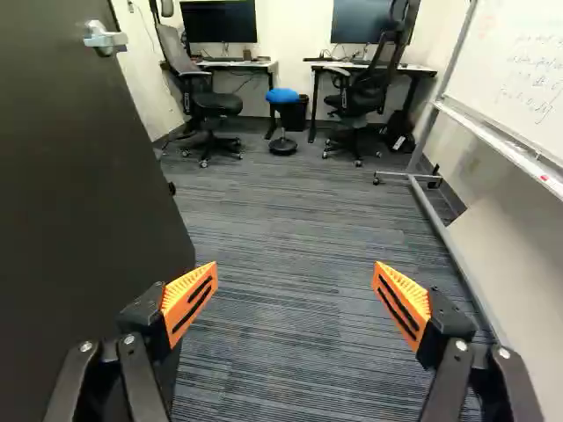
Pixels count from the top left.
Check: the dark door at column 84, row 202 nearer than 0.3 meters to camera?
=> No
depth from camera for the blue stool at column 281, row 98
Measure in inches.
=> 74.8
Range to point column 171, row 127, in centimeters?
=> 260.9
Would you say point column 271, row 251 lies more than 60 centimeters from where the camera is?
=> Yes
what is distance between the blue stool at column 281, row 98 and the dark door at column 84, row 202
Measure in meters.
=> 1.840
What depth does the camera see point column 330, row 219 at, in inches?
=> 59.5
